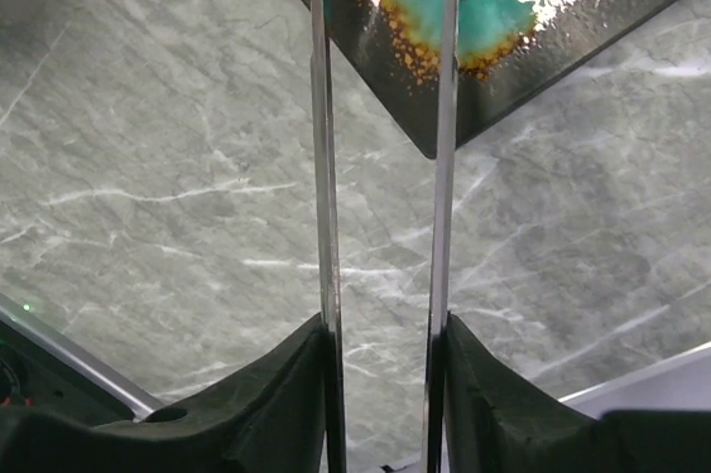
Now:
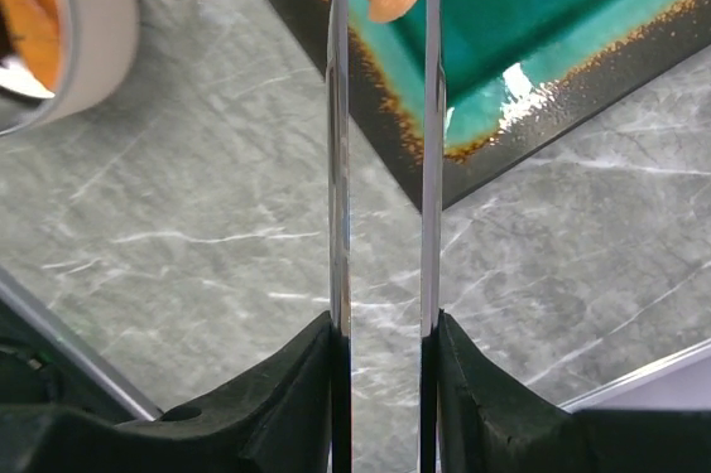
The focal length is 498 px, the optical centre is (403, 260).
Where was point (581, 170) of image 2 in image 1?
[656, 82]
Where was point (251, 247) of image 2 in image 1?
[213, 205]
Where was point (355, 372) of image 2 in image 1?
[358, 351]
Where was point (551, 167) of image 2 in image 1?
[611, 79]
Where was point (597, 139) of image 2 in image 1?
[684, 33]
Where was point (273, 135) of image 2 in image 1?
[218, 52]
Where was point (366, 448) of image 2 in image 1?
[379, 427]
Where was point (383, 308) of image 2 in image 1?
[386, 274]
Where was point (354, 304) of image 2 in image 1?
[349, 271]
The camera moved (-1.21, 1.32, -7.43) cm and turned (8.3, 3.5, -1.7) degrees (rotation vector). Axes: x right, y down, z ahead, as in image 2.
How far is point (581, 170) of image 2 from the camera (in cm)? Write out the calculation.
Match in image 1: (656, 82)
Lens distortion: small
Corrected for the turn = (656, 82) rotated by (-8.3, -3.5, 1.7) degrees = (614, 170)
Shift in x = 614 - 581 = 33 px
Pixels from centre = 614 - 403 = 211 px
Depth = (focal length * move right - pixels from centre * move ahead) / shift = (498 * (-1.21) - 211 * (-7.43)) / 33 = (-602.58 - (-1567.73)) / 33 = 965.15 / 33 = 29.2 cm
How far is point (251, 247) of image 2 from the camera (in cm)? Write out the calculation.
Match in image 1: (213, 205)
Lens distortion: small
Corrected for the turn = (213, 205) rotated by (-8.3, -3.5, 1.7) degrees = (179, 271)
Shift in x = 179 - 251 = -72 px
Pixels from centre = 179 - 403 = -224 px
Depth = (focal length * move right - pixels from centre * move ahead) / shift = (498 * (-1.21) - (-224) * (-7.43)) / (-72) = (-602.58 - 1664.32) / (-72) = -2266.9 / (-72) = 31.5 cm
